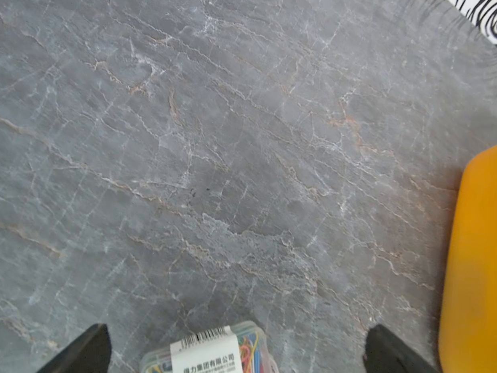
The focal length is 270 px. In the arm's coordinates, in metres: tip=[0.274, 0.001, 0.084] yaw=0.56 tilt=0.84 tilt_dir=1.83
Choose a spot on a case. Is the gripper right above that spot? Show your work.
Case: pixel (209, 370)
Going straight down, the gripper lands at: (198, 308)
Gap right in the image ≈ 0.003 m
Gap up in the image ≈ -0.025 m
Image right, in the arm's axes = (cos(yaw), sin(yaw)) = (cos(0.56), sin(0.56)) = (0.847, 0.531)
Image up, in the arm's axes = (-sin(yaw), cos(yaw)) = (-0.531, 0.847)
Move = gap right × image right + gap up × image up = 0.003 × (0.847, 0.531) + (-0.025) × (-0.531, 0.847) = (0.016, -0.020) m
Goal = tip + move = (0.274, 0.001) + (0.016, -0.020) = (0.290, -0.019) m
Length of the move = √(0.016² + (-0.020)²) = 0.026 m
Lined up (within 0.02 m)? 0.026 ≥ 0.02, so no
